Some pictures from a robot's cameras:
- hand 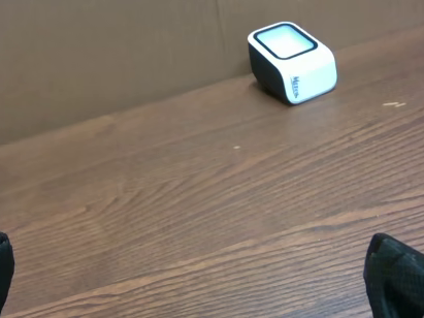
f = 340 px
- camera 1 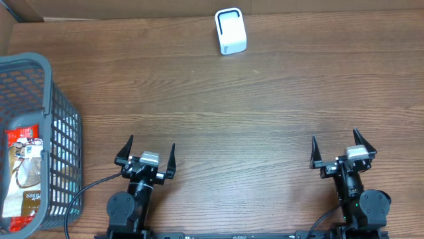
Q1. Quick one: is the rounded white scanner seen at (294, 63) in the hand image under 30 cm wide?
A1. Yes

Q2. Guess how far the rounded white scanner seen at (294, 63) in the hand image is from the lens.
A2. ~47 cm

